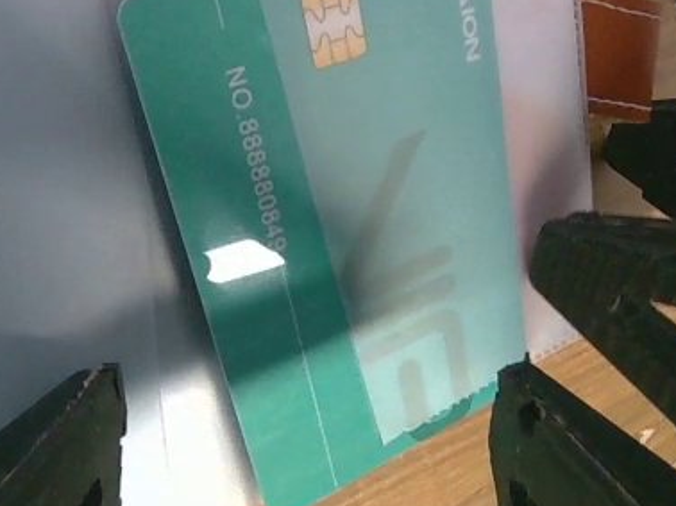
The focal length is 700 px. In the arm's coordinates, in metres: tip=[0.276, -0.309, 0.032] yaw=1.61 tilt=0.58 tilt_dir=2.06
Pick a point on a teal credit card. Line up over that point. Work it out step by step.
Teal credit card: pixel (321, 93)
Where the gripper would land: (269, 378)
Offset right in the image ≈ 0.007 m
Offset up in the image ≈ 0.042 m
Image right, in the arm's axes = (cos(yaw), sin(yaw)) = (cos(1.61), sin(1.61)) = (-0.039, 0.999)
Image up, in the arm's axes = (-sin(yaw), cos(yaw)) = (-0.999, -0.039)
Move = offset right × image right + offset up × image up = 0.007 × (-0.039, 0.999) + 0.042 × (-0.999, -0.039) = (-0.042, 0.005) m
New position = tip + move = (0.276, -0.309) + (-0.042, 0.005) = (0.234, -0.304) m
Distance to move = √((-0.042)² + 0.005²) = 0.042 m
Lined up before moving (within 0.02 m)? 0.042 ≥ 0.02, so no
